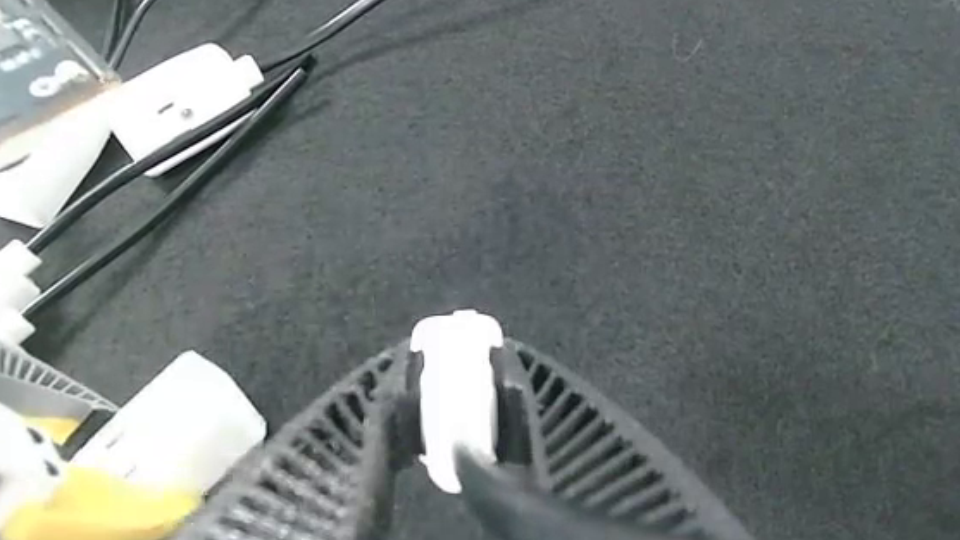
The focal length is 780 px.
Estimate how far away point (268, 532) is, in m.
0.089
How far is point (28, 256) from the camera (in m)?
0.260
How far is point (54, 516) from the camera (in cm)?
16.2
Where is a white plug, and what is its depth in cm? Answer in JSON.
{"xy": [195, 85], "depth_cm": 28.1}
